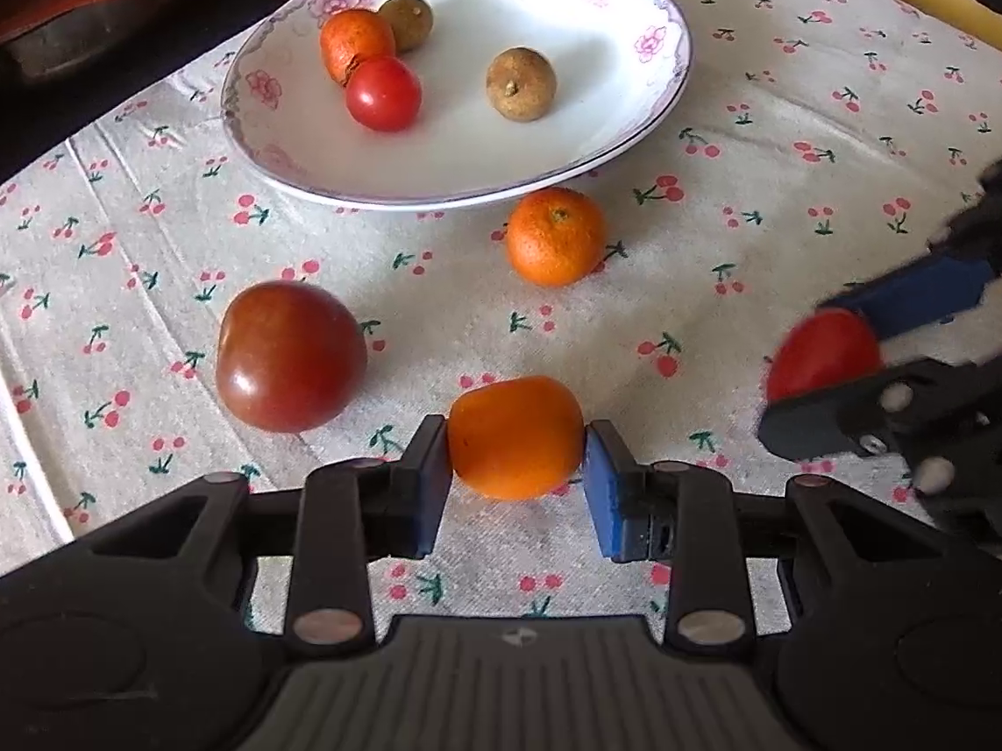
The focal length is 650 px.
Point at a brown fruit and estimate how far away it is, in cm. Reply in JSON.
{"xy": [521, 82], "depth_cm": 23.1}
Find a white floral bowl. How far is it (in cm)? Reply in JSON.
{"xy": [613, 38], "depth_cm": 26.3}
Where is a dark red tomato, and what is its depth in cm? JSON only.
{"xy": [832, 347], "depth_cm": 14.9}
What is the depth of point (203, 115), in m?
0.263
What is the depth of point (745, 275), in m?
0.203
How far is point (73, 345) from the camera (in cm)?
19.6
